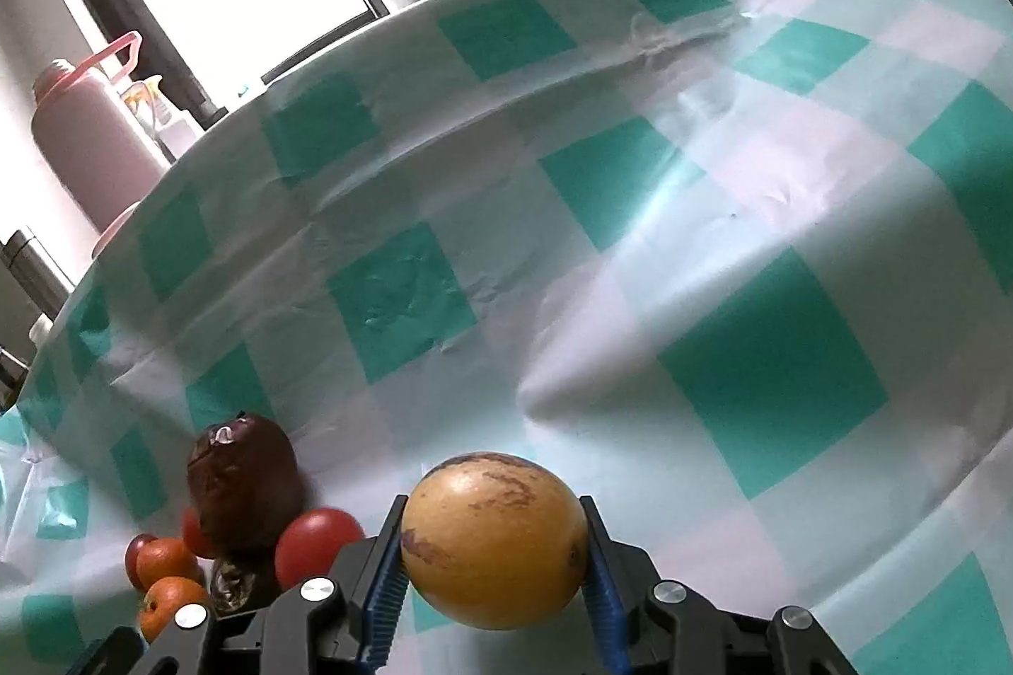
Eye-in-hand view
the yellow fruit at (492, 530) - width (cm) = 4.2
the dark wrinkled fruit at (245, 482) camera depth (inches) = 6.2
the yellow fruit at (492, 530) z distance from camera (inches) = 3.4
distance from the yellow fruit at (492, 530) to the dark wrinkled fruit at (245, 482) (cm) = 12.4
